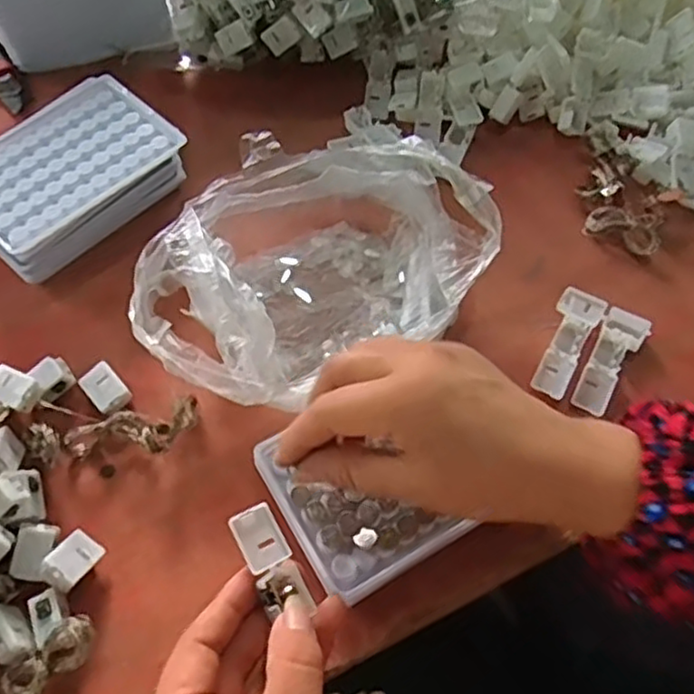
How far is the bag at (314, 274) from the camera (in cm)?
41.7
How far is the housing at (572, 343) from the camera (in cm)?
42.5
